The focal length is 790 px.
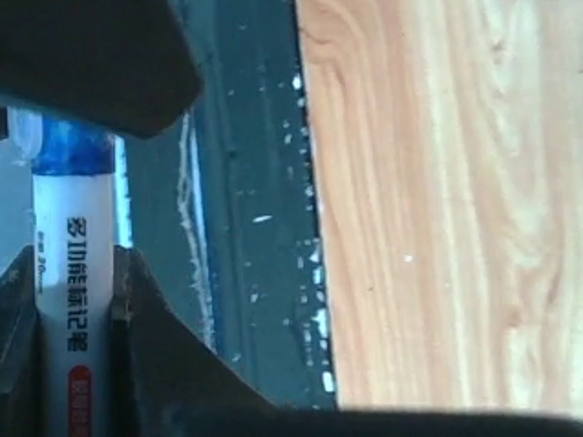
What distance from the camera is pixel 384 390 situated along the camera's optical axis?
0.308 meters

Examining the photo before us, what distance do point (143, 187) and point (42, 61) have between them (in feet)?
1.023

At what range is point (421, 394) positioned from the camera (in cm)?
29.9

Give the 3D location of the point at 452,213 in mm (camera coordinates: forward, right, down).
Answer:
(286, 52, -3)

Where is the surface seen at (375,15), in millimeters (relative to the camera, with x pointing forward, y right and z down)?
(302, 30, -76)

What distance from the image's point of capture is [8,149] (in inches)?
18.92

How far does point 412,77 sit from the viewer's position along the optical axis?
0.294m

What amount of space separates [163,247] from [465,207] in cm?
15.6

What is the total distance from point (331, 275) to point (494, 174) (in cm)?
7.7

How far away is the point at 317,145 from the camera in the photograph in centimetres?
32.3

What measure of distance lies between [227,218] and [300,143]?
5.4 centimetres

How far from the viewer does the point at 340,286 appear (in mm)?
319

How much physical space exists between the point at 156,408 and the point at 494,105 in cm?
25.5

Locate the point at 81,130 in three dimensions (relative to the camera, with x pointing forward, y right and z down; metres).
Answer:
(0.102, -0.028, -0.012)

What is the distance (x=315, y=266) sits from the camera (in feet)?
1.071

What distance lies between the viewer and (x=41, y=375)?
0.082 m

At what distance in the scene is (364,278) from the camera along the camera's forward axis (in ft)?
1.020
